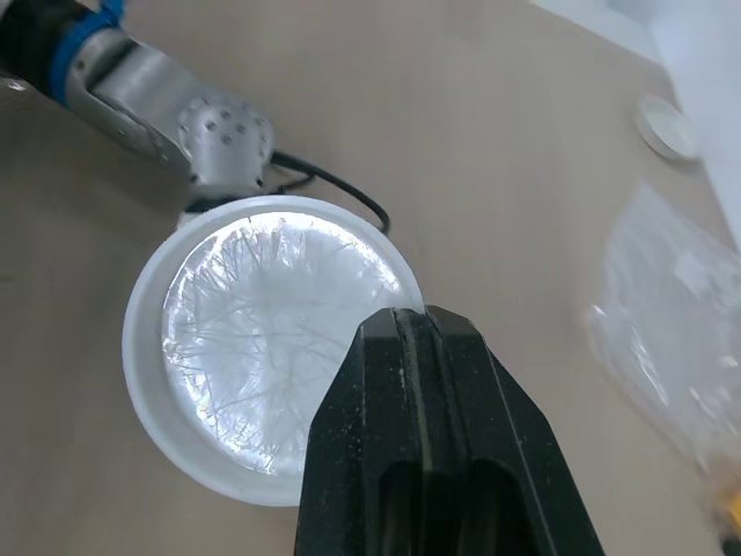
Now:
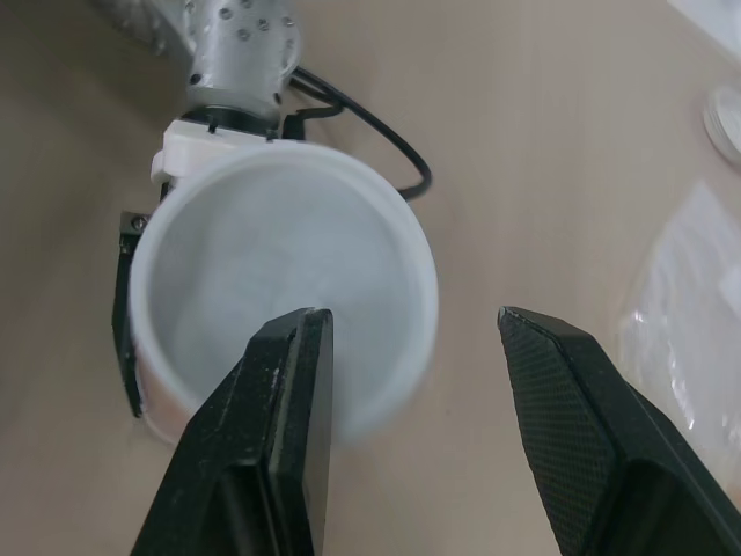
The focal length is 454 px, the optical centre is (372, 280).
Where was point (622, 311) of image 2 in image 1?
[586, 305]
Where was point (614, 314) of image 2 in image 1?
[578, 311]
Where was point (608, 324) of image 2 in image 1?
[573, 321]
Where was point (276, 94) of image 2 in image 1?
[258, 180]
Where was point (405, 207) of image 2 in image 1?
moved
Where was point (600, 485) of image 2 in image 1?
on the gripper
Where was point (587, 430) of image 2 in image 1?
on the gripper
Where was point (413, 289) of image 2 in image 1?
moved
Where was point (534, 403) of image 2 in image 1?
on the gripper
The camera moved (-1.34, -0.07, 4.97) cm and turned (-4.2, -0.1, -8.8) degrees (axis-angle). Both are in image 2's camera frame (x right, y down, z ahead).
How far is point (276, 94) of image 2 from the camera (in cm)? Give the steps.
Same point in image 1: (258, 180)
Lens distortion: small
Corrected for the turn = (258, 180) rotated by (4.2, 0.1, 8.8) degrees = (276, 128)
Shift in y = 128 - 94 = 34 px
Pixels from centre = 128 - 280 = -152 px
Depth = (focal length * move down - pixels from centre * move ahead) / shift = (454 * (-0.07) - (-152) * 4.97) / 34 = (-31.78 - (-755.44)) / 34 = 723.66 / 34 = 21.3 cm
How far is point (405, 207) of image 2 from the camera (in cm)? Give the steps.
Same point in image 1: it moved, so can't triangulate
Depth ~ 10.1 cm
